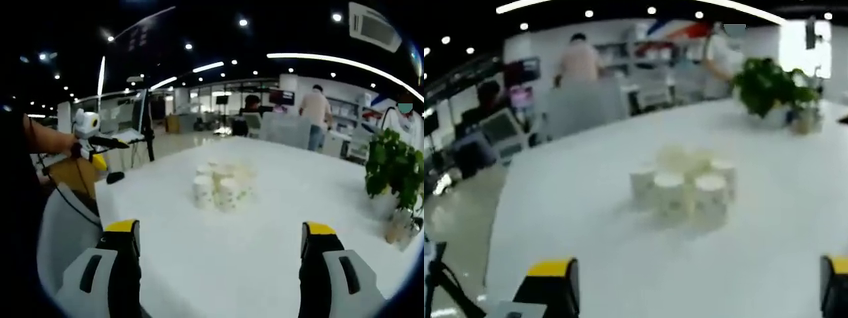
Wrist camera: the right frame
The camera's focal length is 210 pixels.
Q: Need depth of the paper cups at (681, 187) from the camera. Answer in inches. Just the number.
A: 13.8
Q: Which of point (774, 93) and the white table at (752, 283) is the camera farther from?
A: point (774, 93)
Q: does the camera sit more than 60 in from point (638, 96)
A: yep
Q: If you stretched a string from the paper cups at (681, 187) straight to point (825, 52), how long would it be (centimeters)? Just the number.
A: 579.8
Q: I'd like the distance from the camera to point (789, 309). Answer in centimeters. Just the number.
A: 16.4
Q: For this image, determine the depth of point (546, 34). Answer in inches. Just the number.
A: 160.2
